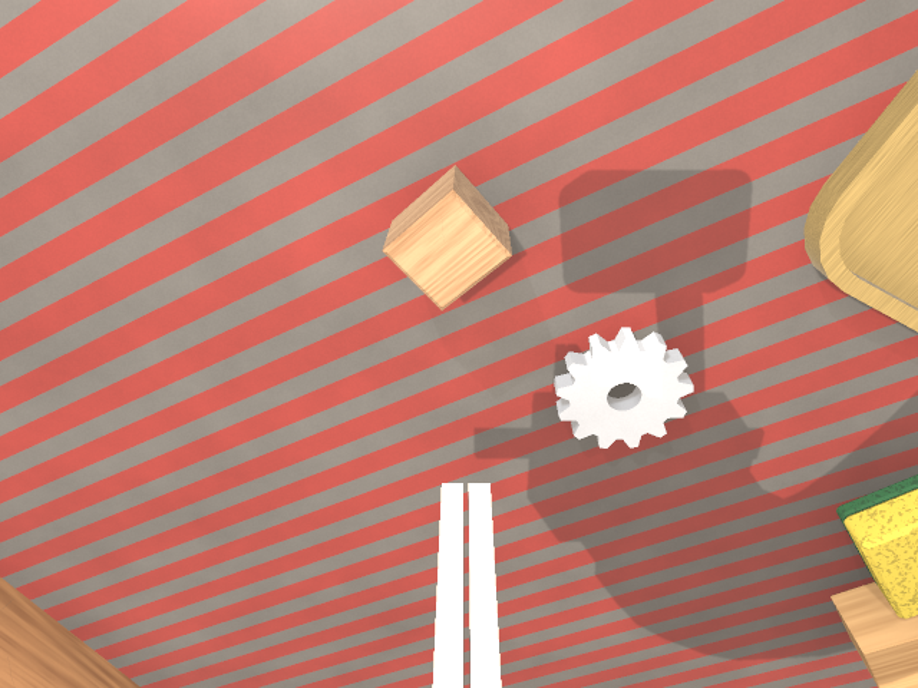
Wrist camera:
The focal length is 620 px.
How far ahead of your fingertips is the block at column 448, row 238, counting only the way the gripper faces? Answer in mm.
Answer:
112 mm forward.
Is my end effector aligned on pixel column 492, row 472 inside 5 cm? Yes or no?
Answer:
No
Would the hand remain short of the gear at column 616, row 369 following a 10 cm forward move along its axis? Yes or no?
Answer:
Yes
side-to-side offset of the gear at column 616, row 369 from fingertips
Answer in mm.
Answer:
It comes to 59 mm to the right.
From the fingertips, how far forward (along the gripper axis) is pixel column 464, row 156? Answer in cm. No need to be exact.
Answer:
14 cm from the fingertips.
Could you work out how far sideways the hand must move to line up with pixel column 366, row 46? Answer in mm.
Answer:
It's 31 mm to the left.
